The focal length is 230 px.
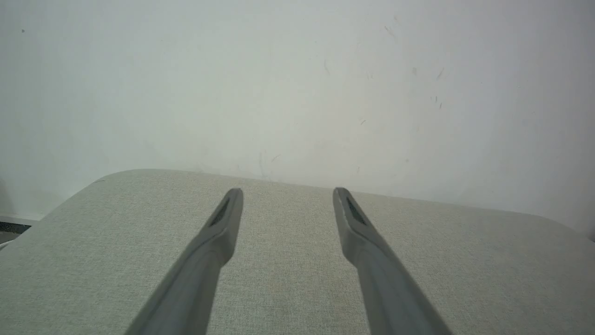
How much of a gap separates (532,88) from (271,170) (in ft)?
2.27

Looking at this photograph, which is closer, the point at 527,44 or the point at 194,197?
the point at 194,197

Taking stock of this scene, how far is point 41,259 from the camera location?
0.763 feet

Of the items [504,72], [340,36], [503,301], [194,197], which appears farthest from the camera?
[504,72]

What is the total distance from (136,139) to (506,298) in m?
0.74

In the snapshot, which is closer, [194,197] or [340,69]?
[194,197]

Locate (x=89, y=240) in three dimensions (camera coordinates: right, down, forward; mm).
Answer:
(-244, 94, 263)

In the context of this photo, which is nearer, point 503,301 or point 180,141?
point 503,301

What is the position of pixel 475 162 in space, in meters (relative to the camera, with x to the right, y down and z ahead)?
(0.502, 0.003, 0.632)

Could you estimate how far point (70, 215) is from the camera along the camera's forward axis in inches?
11.91

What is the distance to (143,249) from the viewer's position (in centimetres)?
25.7

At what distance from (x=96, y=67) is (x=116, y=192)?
31.4 cm

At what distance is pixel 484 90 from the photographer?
1.781 ft

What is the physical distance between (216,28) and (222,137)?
0.24m

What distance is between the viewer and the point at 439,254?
320 millimetres

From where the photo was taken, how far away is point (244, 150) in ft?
1.91

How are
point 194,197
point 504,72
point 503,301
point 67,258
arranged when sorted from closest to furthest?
point 67,258 → point 503,301 → point 194,197 → point 504,72

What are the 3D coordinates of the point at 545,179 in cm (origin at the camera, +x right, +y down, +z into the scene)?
(76.9, 5.8, 67.4)

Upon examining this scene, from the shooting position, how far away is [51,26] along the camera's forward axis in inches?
17.19

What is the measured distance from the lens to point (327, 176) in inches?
24.67

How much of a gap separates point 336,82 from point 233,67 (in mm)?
229

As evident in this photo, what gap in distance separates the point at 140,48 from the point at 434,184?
0.80 metres

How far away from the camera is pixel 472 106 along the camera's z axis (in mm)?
560
